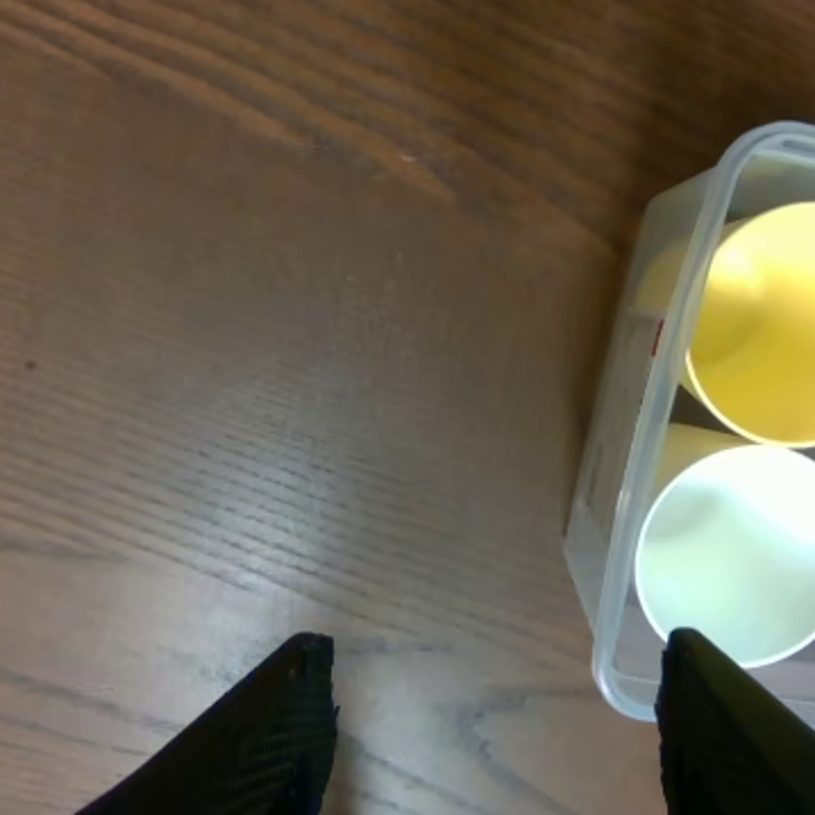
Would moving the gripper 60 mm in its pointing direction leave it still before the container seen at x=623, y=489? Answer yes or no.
Yes
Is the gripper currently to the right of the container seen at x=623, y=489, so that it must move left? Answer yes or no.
No
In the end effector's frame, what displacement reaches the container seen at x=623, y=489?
Right by 43 mm, down by 47 mm and forward by 117 mm
